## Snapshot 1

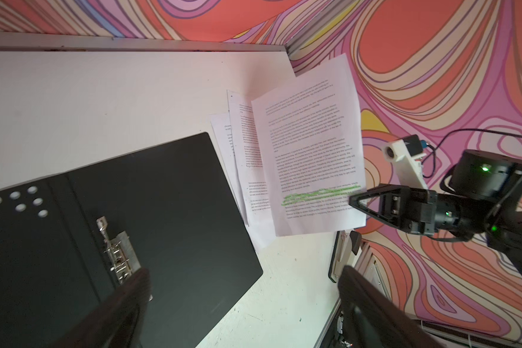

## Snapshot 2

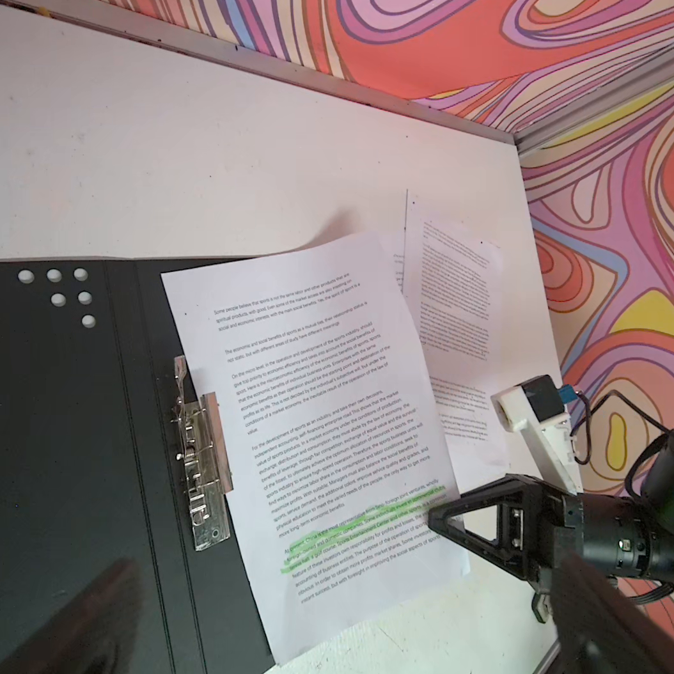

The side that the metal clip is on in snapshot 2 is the left.
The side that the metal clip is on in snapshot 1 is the left.
